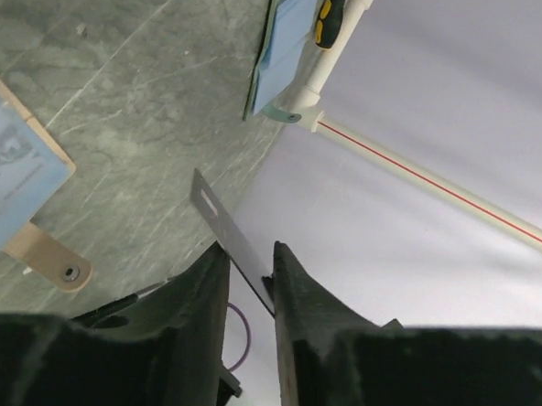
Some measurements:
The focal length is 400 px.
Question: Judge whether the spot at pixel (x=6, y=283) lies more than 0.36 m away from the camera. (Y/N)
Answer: N

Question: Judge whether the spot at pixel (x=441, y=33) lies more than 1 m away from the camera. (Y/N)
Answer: N

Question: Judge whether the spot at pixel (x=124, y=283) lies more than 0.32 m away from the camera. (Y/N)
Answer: Y

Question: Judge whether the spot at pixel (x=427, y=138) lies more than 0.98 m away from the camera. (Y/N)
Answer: N

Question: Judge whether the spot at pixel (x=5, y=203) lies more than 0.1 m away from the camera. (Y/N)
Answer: Y

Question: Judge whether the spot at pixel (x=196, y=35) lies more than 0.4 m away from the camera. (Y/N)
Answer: N

